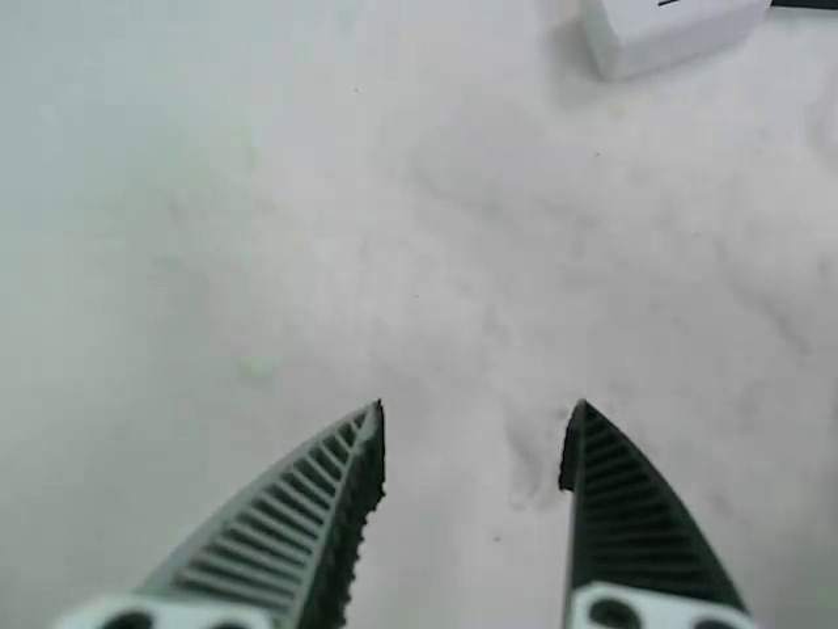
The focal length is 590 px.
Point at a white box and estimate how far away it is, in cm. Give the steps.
Pixel: (668, 26)
Edges: (587, 39), (741, 39)
Size in pixels = 741 − 587 = 154 px
Actual size ≈ 4.6 cm
Distance from the camera = focal length × actual size / size in pixels = 590 × 4.6 / 154 = 17.6 cm
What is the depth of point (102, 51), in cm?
22.7
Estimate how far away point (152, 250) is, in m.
0.21
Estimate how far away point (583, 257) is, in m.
0.18
